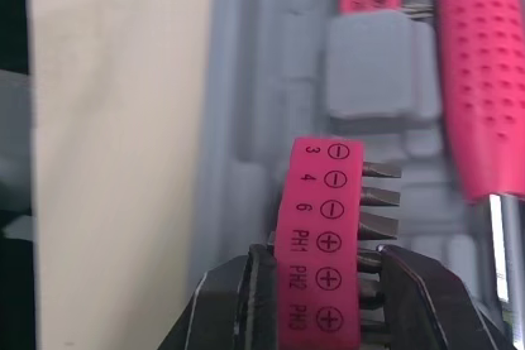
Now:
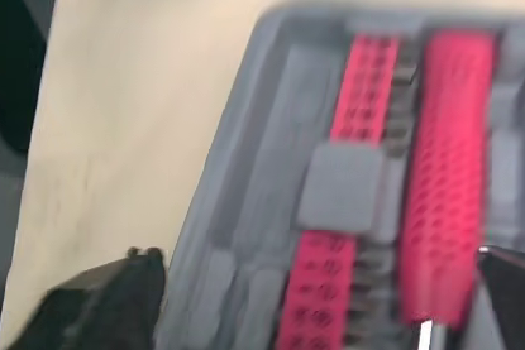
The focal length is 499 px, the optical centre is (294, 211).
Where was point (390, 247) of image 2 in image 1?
[436, 122]
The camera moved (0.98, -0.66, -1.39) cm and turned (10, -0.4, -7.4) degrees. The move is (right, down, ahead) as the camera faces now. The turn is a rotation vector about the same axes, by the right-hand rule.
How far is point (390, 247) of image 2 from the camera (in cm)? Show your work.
Match in image 1: (436, 122)
Lens distortion: small
Corrected for the turn = (436, 122) rotated by (-10, 0.4, 7.4) degrees = (443, 229)
Disparity in x = 443 - 390 = 53 px
Pixels from centre = 443 - 294 = 149 px
Depth = (focal length * move right - pixels from centre * move ahead) / disparity = (499 * 0.98 - 149 * (-1.39)) / 53 = (489.02 - (-207.11)) / 53 = 696.13 / 53 = 13.1 cm
